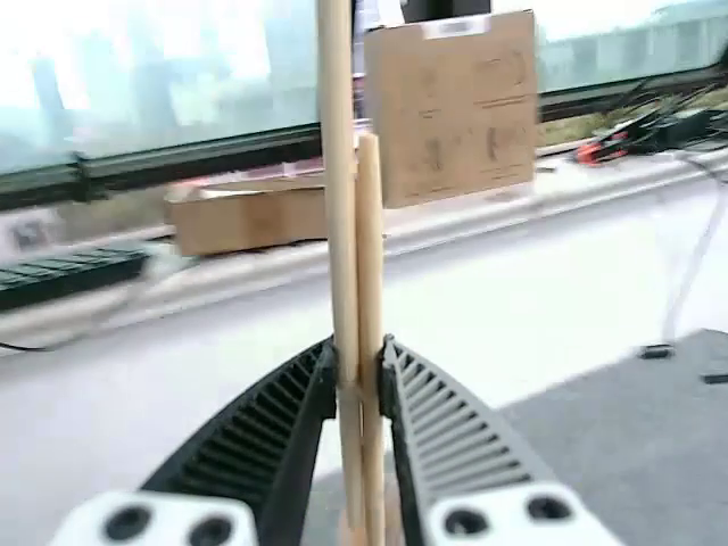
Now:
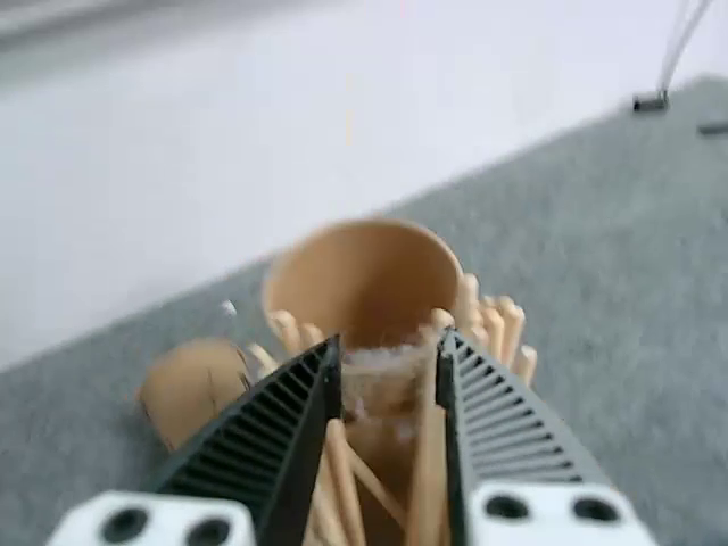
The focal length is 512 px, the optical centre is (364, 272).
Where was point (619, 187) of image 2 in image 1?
[634, 429]
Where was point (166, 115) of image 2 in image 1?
[259, 359]
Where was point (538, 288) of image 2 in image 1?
hidden
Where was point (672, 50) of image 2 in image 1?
[669, 309]
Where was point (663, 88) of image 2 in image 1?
[667, 339]
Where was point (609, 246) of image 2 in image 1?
[628, 486]
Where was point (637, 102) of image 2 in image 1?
[645, 352]
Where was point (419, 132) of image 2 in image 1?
[454, 373]
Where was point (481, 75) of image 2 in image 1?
[504, 330]
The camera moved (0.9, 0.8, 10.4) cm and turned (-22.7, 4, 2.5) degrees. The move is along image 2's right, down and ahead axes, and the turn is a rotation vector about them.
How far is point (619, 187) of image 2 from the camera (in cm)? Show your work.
Match in image 1: (634, 429)
Lens distortion: small
With the camera's turn undone = (634, 429) rotated by (22.7, -4, -2.5) degrees = (583, 209)
Shift in x = 583 - 619 = -36 px
Pixels from centre = 583 - 364 = 219 px
Depth = (focal length * move right - pixels from centre * move ahead) / shift = (512 * 0.9 - 219 * 10.4) / (-36) = (460.8 - 2277.6) / (-36) = -1816.8 / (-36) = 50.5 cm
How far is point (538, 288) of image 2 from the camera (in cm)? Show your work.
Match in image 1: hidden, so can't triangulate
Estimated depth ≈ 41.8 cm
